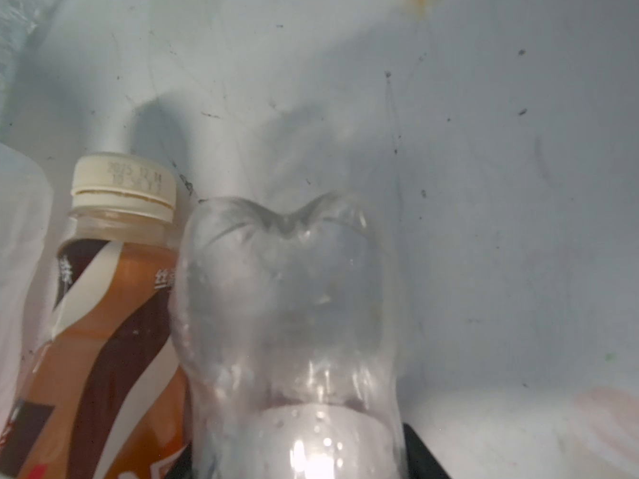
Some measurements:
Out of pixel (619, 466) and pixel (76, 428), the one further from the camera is pixel (619, 466).
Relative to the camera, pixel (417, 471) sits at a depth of 7.3 cm.
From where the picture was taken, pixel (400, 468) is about 7.6 cm away.
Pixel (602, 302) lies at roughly 10.8 cm from the camera.
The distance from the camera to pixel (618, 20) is 10.9 cm.
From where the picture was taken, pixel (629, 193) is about 10.8 cm away.
